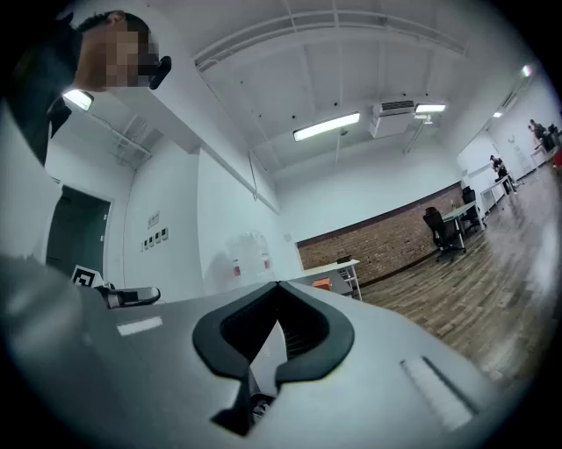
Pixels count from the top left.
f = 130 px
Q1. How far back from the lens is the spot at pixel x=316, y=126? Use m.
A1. 1.70

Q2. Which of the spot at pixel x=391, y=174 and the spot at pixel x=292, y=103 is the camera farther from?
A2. spot at pixel x=391, y=174

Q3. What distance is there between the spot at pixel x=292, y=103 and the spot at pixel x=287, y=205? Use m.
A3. 2.04

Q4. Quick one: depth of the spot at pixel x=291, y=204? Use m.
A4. 3.05

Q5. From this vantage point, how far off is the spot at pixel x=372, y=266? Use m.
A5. 2.33

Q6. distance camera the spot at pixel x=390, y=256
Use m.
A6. 2.25

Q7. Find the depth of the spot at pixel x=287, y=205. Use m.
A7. 3.07

